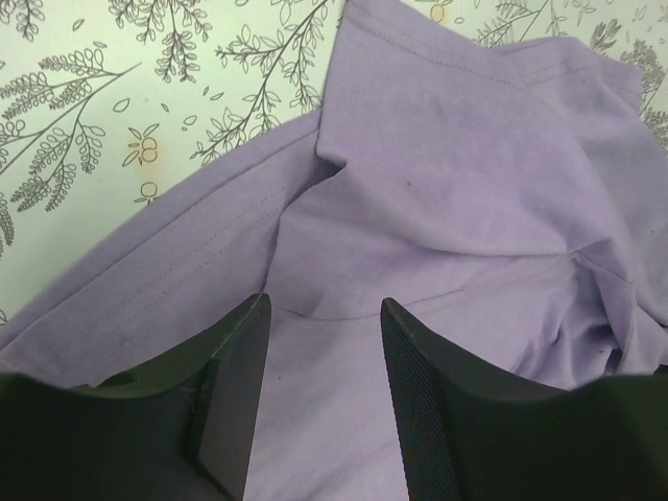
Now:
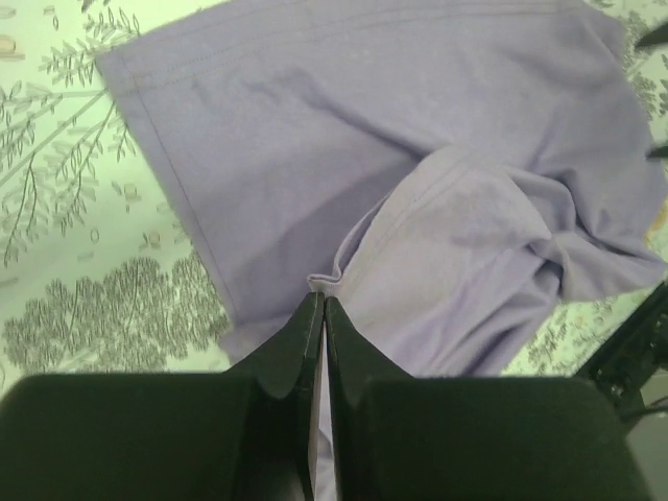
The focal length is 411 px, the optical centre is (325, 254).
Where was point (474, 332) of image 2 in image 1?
hidden
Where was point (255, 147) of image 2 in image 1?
hidden
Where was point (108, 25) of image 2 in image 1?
out of view
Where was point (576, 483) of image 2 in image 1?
on the gripper
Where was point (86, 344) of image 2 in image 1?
out of view
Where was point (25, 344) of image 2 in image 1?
out of view
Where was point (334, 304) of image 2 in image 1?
on the gripper
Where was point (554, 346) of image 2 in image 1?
hidden
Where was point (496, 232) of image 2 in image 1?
hidden
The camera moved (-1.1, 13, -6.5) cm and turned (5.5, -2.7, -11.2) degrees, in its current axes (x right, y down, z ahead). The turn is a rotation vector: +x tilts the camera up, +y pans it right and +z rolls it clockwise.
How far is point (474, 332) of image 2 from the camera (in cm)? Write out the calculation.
Same point in image 1: hidden, so can't triangulate
Depth by eye ≈ 31.3 cm
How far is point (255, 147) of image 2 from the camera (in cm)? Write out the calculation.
Same point in image 1: hidden, so can't triangulate
Depth by eye ≈ 24.0 cm
